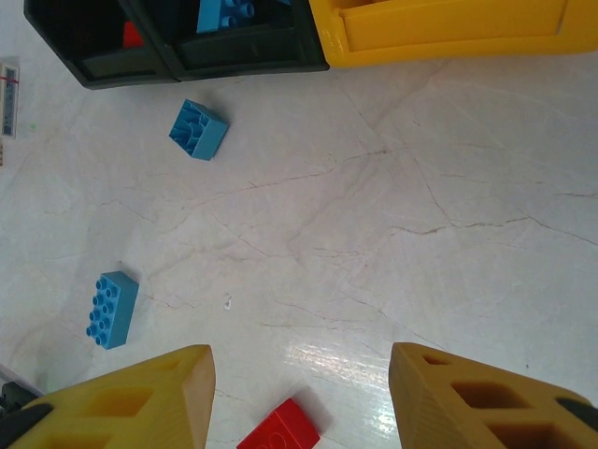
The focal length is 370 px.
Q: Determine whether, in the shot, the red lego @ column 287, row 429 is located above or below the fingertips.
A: below
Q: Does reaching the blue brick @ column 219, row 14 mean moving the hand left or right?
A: left
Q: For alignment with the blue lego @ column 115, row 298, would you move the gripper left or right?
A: left
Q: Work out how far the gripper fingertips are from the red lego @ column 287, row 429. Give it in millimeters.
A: 161
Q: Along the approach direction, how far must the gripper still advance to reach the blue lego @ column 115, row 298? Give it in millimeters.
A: 193
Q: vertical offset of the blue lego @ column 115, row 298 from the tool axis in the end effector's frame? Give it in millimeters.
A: down: 128
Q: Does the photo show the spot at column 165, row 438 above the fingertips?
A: no
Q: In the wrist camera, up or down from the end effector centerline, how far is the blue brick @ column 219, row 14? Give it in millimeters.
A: up: 91
